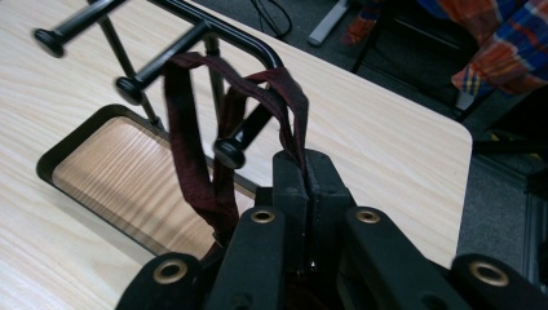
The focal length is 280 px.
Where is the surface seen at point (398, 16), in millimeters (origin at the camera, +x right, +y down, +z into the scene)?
(404, -447, 899)

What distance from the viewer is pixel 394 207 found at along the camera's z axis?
30.7cm

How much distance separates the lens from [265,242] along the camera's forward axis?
0.063 m

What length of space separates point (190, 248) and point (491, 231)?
1.146 metres

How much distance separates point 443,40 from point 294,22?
779 mm

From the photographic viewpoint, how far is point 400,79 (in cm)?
128.9

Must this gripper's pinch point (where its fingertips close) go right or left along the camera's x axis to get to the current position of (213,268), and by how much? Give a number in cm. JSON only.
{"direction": "left", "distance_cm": 2.3}

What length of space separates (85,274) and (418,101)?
130.6 cm

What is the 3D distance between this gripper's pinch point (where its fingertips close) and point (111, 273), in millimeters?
221

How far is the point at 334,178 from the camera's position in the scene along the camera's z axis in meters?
0.087

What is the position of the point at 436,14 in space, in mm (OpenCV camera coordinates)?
(466, -401, 798)

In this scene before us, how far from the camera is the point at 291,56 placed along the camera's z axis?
404 millimetres

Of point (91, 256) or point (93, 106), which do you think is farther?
point (93, 106)

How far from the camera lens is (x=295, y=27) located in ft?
4.615

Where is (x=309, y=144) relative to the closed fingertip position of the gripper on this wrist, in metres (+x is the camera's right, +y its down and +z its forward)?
(0.034, -0.019, 0.221)

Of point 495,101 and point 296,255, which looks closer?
point 296,255

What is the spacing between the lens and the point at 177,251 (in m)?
0.252

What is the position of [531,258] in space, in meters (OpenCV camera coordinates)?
(0.885, 0.358, 0.958)

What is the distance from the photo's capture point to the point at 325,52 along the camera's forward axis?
4.306ft

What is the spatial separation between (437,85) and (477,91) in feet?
1.787

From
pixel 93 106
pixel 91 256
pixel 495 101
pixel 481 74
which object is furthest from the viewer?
pixel 495 101

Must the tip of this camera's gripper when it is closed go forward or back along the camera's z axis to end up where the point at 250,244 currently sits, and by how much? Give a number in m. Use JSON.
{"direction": "back", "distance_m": 0.050}

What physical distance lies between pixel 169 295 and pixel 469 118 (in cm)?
152.6

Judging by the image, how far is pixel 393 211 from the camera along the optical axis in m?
0.304

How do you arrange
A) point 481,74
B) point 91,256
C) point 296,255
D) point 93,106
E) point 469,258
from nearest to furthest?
point 469,258 < point 296,255 < point 91,256 < point 93,106 < point 481,74

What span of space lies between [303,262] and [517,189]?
139.1 cm

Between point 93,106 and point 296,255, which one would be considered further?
point 93,106
